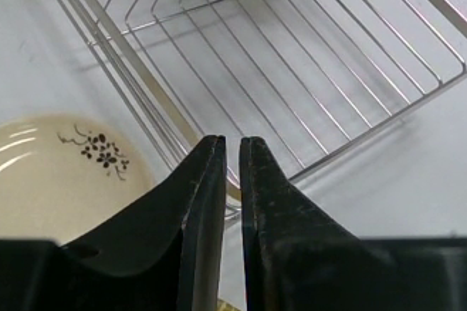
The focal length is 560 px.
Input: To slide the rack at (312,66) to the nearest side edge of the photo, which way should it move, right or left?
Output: right
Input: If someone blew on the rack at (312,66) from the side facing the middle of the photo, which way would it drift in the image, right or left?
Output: right
